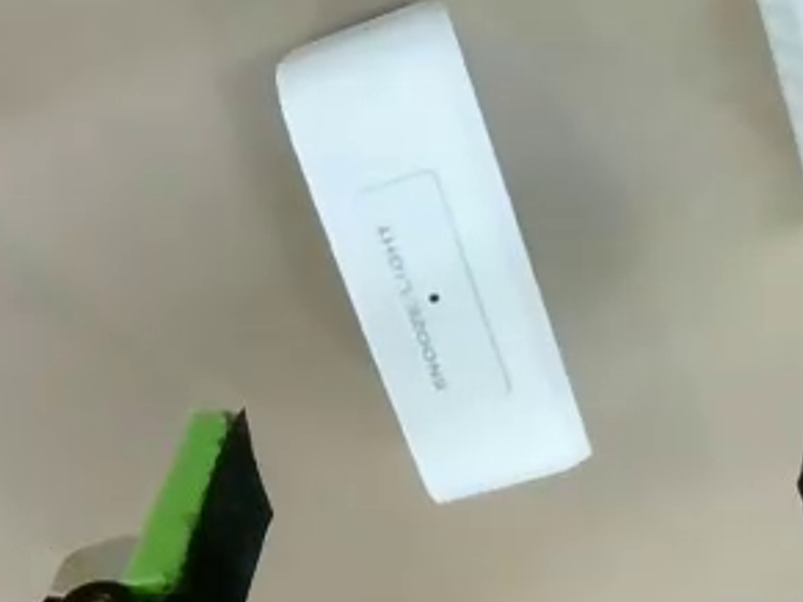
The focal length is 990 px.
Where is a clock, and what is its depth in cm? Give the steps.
Position in the image: (429, 252)
Edge pixels: (353, 26), (506, 487)
Span in pixels = sqrt((506 - 353)^2 + (487 - 26)^2) = 486 px
Real span: about 13.4 cm
Depth = focal length * real span / span in pixels = 990 * 13.4 / 486 = 27.3 cm
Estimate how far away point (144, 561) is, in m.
0.109
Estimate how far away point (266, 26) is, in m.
0.307
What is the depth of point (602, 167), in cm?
32.7
